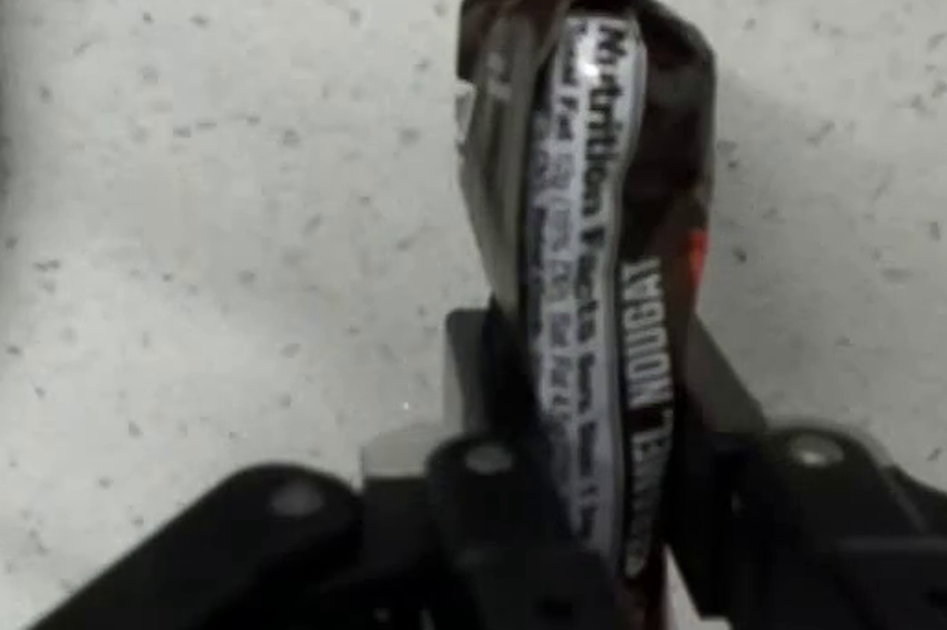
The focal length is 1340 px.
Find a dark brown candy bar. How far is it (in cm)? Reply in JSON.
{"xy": [585, 65], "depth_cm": 12.8}
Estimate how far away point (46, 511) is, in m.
0.26
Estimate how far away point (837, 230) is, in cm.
21.7
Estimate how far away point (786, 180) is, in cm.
21.4
